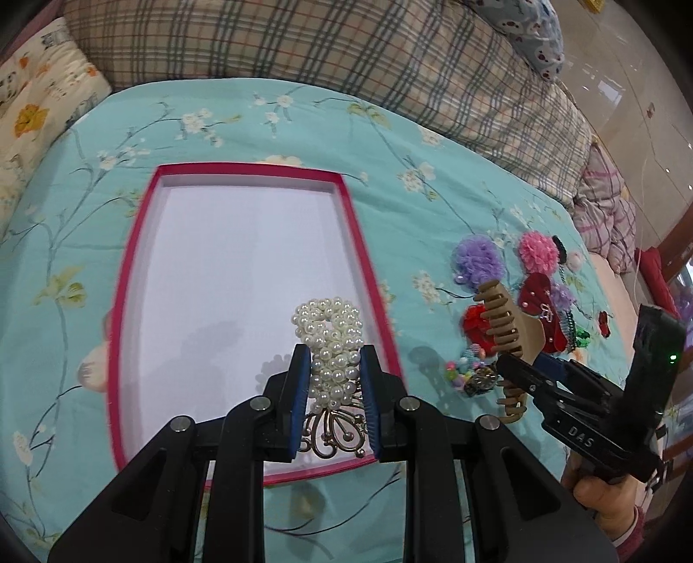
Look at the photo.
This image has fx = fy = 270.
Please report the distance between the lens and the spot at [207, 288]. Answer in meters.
The spot at [207, 288] sits about 0.21 meters away.
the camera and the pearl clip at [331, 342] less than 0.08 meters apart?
No.
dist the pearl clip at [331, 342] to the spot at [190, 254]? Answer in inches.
I get 7 inches.
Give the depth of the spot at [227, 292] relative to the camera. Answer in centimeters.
The camera is 21 centimeters from the spot at [227, 292].
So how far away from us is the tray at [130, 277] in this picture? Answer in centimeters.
Close to 17 centimeters.
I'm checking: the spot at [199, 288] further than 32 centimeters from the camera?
No.
